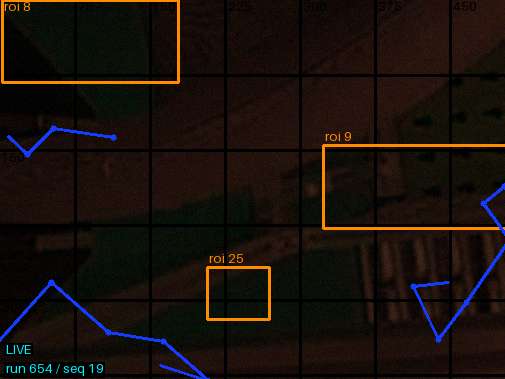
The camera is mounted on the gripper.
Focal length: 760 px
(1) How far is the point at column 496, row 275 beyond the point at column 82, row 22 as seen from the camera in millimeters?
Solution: 443 millimetres.
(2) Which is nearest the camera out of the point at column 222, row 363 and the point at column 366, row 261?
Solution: The point at column 222, row 363.
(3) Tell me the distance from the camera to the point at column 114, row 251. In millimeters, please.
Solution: 456 millimetres.
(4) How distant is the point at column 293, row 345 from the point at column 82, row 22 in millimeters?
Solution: 277 millimetres.
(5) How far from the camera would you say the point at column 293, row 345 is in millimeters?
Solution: 249 millimetres.
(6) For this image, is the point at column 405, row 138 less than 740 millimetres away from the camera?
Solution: No.
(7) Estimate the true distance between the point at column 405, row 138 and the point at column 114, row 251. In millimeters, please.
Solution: 669 millimetres.
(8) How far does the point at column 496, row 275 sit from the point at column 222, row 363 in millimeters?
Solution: 714 millimetres.
